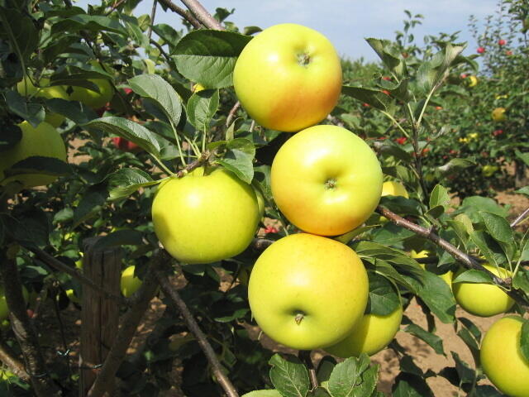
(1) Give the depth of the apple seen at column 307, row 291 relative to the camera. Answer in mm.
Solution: Depth: 386 mm.
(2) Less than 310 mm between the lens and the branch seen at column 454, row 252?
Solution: no
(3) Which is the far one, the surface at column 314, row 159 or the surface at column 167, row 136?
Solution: Looks like the surface at column 167, row 136.
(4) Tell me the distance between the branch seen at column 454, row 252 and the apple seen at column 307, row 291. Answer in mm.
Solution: About 124 mm.
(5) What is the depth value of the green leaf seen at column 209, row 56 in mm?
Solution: Its depth is about 431 mm.
